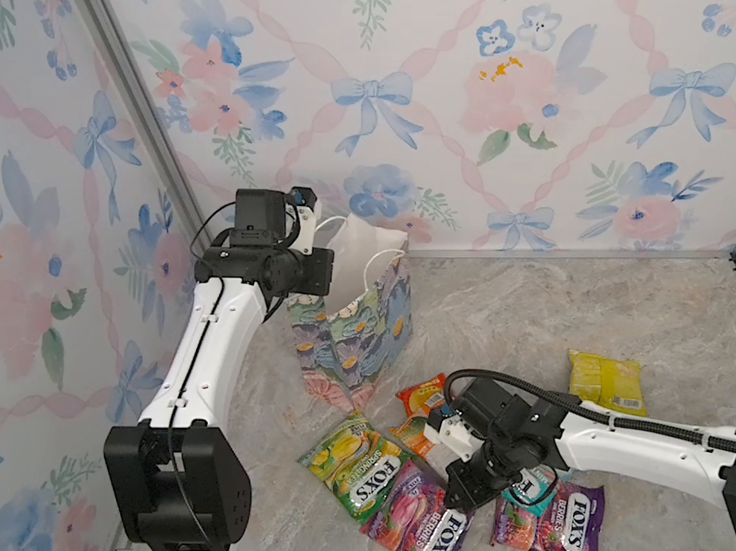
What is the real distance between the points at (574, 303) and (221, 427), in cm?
82.2
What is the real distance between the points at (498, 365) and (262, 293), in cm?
55.6
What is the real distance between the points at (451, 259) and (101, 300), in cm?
66.3
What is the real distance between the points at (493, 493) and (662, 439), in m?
0.28
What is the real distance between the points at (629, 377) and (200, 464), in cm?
75.9
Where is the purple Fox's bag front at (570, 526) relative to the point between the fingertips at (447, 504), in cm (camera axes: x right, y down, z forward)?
18.4, 3.9, 1.7
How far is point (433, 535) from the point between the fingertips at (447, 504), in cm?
4.6
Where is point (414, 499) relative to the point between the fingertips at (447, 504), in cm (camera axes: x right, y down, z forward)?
-5.0, -0.5, 0.7
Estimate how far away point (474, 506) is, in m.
0.72
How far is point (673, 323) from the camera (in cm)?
111.7
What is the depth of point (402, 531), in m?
0.82
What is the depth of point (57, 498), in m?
0.78
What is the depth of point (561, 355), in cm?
106.7
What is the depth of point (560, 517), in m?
0.84
